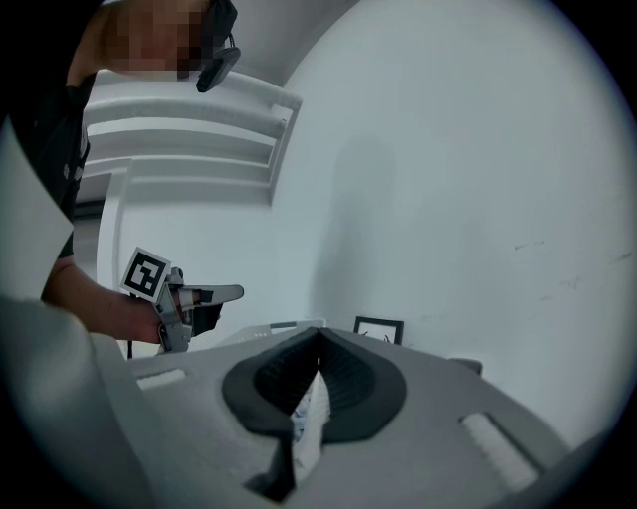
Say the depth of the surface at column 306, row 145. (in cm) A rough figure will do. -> 65 cm
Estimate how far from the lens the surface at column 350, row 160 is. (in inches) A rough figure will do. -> 18 in
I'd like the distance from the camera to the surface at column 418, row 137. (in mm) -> 280 mm
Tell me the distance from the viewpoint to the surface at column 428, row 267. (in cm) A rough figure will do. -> 30 cm
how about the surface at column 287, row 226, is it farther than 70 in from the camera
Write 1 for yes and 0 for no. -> 0
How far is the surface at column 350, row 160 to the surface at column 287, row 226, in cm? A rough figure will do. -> 50 cm
